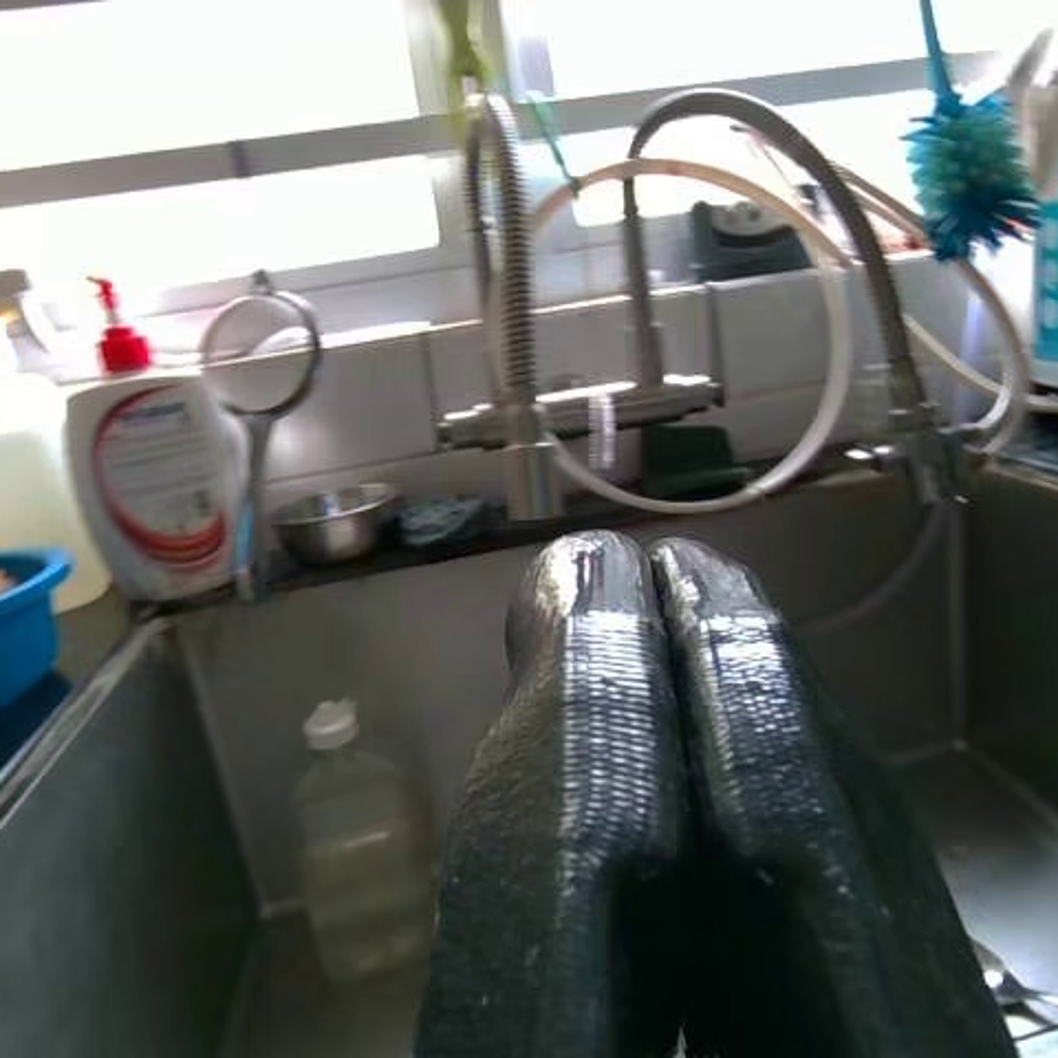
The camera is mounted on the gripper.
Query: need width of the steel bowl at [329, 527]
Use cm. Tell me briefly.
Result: The steel bowl at [329, 527]: about 7.0 cm.
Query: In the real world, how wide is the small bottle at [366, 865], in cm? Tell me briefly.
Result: Roughly 7.3 cm.
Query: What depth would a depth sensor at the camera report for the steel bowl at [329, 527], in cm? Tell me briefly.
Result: I'd estimate 54.0 cm.
